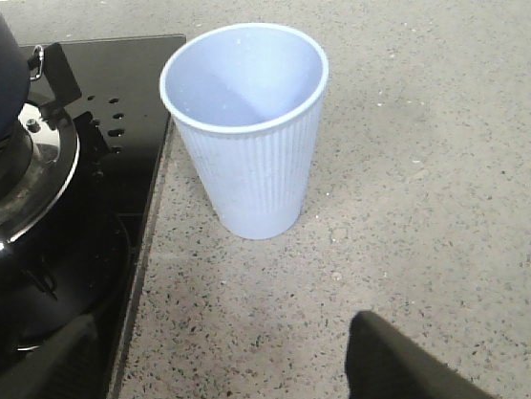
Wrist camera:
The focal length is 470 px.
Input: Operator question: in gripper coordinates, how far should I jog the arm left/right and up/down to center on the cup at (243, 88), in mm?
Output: It's 10 millimetres right and 46 millimetres up.
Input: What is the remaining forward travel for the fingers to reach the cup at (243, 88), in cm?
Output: 18.7 centimetres forward.
